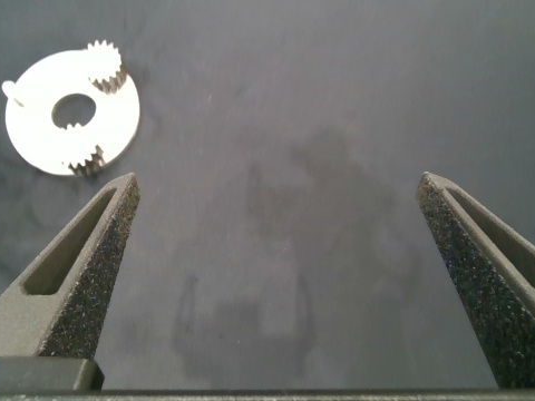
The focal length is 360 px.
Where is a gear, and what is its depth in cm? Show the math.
Location: (107, 70)
Endpoints: (104, 41), (109, 93)
Apparent size = √((109 − 104)² + (93 − 41)²) = 52 px
True size ≈ 5.2 cm
Depth = focal length × true size / apparent size = 360 × 5.2 / 52 = 36.0 cm
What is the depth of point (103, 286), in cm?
9.5
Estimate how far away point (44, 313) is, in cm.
7.2
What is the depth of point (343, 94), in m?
0.400
